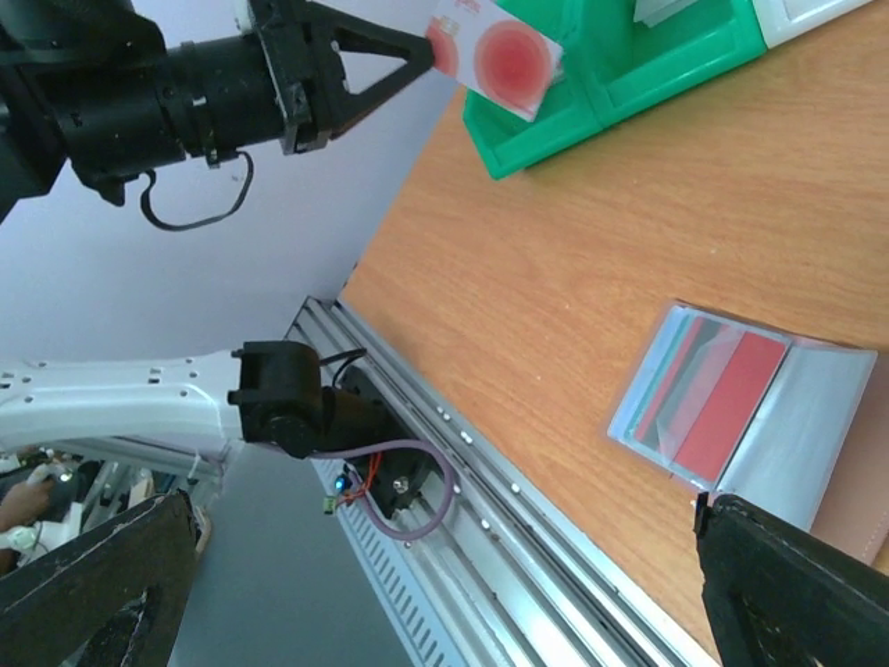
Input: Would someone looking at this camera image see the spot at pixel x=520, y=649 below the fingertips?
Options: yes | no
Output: yes
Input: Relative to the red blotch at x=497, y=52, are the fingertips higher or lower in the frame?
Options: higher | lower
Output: lower
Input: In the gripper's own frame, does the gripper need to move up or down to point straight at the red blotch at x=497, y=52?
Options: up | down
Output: up
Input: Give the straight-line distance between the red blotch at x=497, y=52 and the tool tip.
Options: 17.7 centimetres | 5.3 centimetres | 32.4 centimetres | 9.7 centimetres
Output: 32.4 centimetres
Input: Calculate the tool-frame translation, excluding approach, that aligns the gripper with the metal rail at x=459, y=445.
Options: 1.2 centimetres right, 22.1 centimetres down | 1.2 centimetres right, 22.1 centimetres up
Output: 1.2 centimetres right, 22.1 centimetres down
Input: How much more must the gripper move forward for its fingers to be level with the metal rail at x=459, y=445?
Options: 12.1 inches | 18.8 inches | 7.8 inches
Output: 12.1 inches
